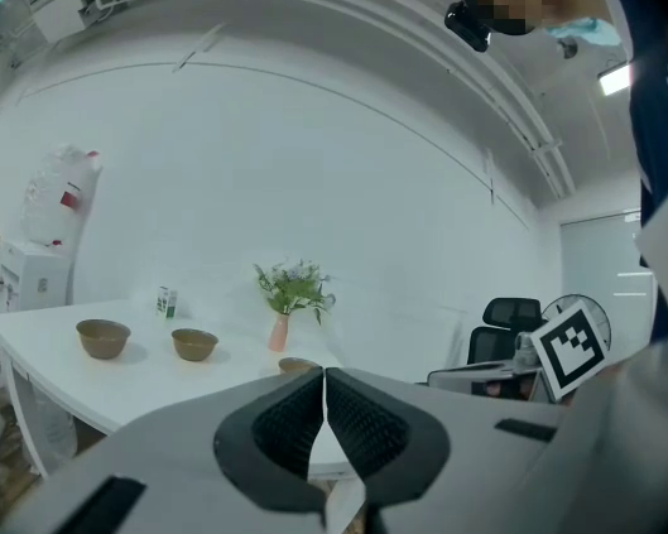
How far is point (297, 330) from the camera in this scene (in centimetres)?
78.4

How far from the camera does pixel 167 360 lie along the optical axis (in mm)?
309

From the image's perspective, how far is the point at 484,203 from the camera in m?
1.31

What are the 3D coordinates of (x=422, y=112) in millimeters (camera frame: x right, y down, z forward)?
(698, -1198, 1193)

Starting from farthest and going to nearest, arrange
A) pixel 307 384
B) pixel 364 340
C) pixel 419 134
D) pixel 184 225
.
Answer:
pixel 419 134
pixel 364 340
pixel 184 225
pixel 307 384

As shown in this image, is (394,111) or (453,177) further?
(453,177)

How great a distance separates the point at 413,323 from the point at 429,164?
3.367ft

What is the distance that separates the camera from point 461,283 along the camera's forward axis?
1128mm

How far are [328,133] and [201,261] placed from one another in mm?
901

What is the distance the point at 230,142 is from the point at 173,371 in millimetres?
951

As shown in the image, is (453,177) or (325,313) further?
(453,177)

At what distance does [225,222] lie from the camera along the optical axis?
28.36 inches

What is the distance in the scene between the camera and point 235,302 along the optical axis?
71.1 centimetres

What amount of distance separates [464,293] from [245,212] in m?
1.35

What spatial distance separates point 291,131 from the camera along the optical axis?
844mm

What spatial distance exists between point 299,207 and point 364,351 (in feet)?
2.44

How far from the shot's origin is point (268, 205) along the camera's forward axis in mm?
784

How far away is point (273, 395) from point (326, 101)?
1.34 metres

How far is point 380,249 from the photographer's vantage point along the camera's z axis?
0.94 meters

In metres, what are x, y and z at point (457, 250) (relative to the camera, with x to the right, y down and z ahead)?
(0.809, -0.110, 1.137)

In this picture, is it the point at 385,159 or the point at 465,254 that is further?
the point at 465,254

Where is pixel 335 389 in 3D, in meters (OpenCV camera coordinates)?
(0.001, 0.066, 0.091)

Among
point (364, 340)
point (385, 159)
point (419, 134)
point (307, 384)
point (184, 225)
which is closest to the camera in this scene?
point (307, 384)
